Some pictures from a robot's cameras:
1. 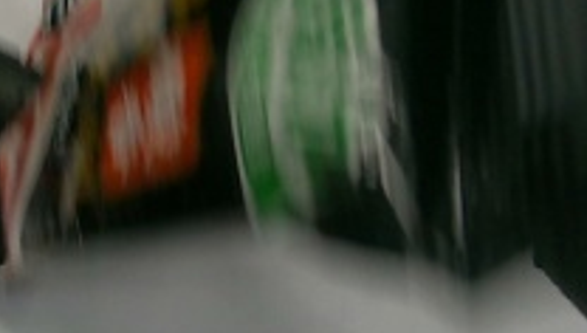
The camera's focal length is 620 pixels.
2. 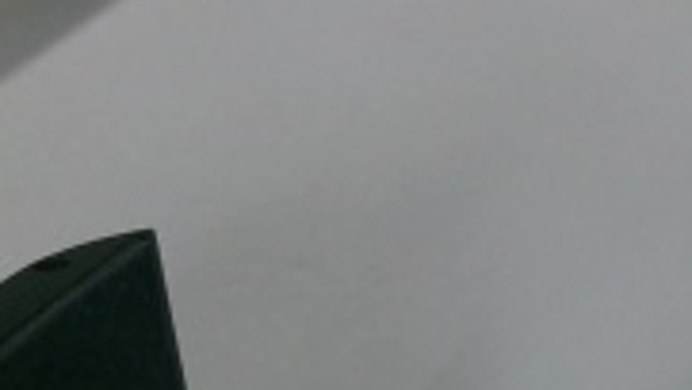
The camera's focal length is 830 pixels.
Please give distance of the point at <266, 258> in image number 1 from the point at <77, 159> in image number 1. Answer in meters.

~0.072 meters

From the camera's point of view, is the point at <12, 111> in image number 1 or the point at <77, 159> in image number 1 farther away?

the point at <12, 111> in image number 1

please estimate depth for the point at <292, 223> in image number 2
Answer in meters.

~0.164 meters

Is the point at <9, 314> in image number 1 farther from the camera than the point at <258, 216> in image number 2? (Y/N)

Y

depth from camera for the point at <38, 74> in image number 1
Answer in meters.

~0.196 meters

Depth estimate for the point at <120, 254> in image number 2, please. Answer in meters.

~0.086 meters

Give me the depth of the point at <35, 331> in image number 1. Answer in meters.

~0.201 meters

